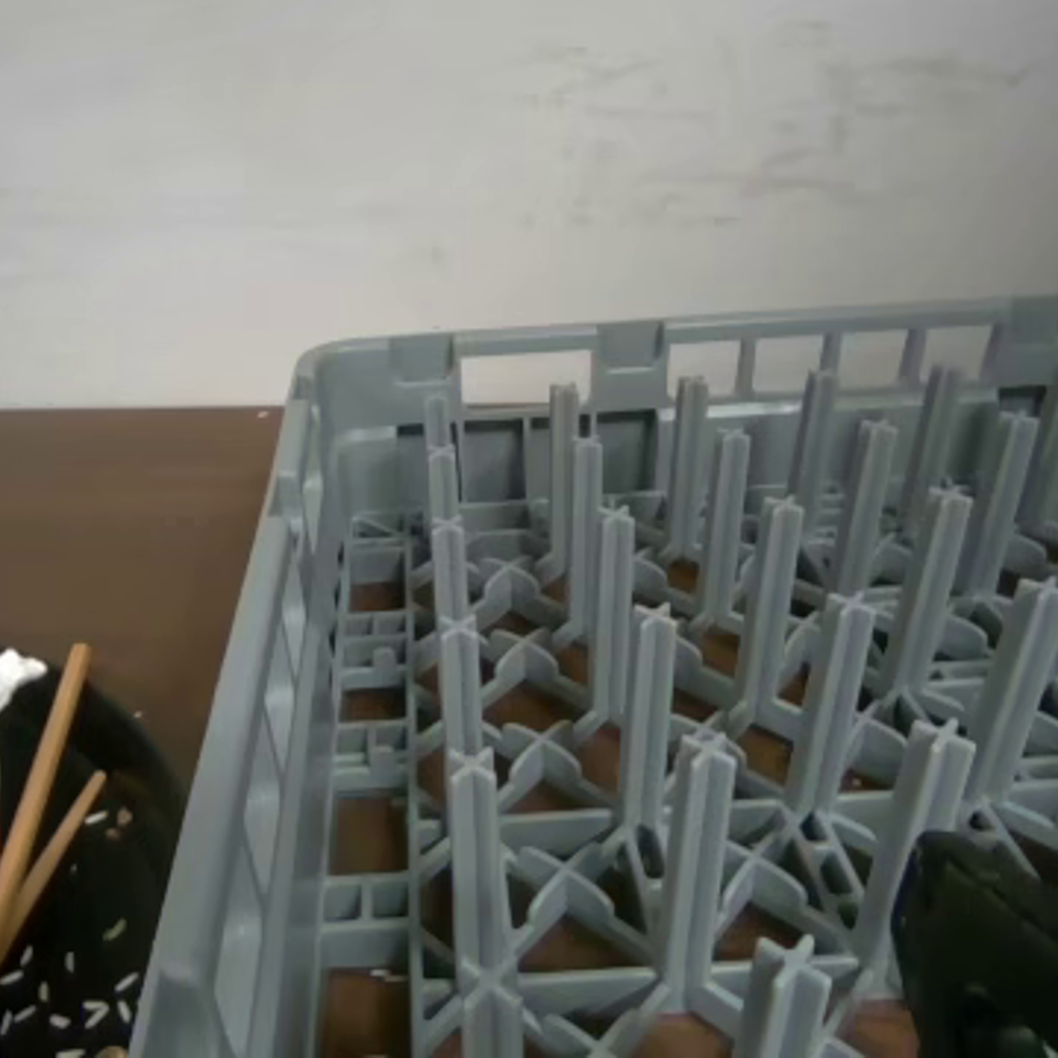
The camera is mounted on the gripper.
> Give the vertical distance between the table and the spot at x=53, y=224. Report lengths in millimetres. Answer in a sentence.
Its height is 126 millimeters.
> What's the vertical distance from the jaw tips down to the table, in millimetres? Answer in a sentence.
The drop is 177 millimeters.
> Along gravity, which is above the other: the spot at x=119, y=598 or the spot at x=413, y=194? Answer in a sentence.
It's the spot at x=413, y=194.
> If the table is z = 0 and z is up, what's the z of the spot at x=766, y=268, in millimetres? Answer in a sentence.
It's 86 millimeters up.
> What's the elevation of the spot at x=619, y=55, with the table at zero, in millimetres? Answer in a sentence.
It's 208 millimeters up.
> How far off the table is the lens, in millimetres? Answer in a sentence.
The camera is at 255 millimeters.
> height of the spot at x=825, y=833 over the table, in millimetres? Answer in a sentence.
Its height is 23 millimeters.
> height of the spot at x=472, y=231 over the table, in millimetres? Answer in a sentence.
Its height is 113 millimeters.
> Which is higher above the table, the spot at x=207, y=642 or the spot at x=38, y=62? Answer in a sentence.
It's the spot at x=38, y=62.
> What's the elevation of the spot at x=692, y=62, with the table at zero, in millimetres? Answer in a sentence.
Its height is 202 millimeters.
